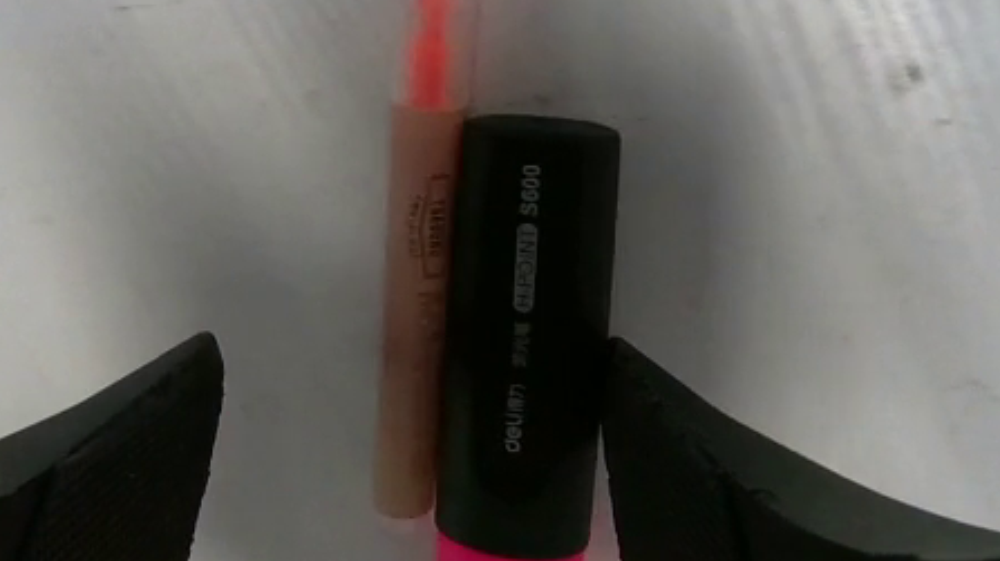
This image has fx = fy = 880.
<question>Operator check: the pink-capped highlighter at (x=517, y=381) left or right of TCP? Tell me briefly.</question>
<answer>Right!</answer>
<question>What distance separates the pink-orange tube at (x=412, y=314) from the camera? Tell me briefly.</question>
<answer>5.8 inches from the camera.</answer>
